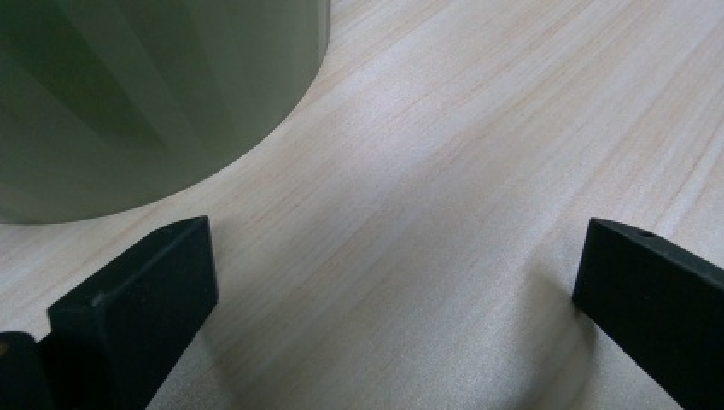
The spot at pixel (581,67) appears at a camera distance of 13.4 centimetres.
The distance between the camera and the spot at pixel (304,231) comes out to 10.6 centimetres.
The distance from the spot at pixel (313,241) to the spot at pixel (607,117) is 10.6 centimetres.
The range from the camera to the spot at pixel (607,117) is 12.4 centimetres.
